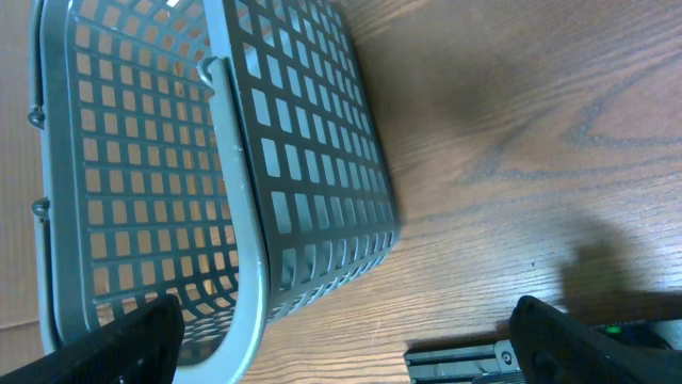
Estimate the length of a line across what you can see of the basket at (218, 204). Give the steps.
Real size: about 31.1 cm
Edge pixels: (45, 190), (390, 190)
Apparent size = 390 - 45 = 345 px
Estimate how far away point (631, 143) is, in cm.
30.2
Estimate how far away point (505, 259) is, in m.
0.354
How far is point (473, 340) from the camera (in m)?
0.366
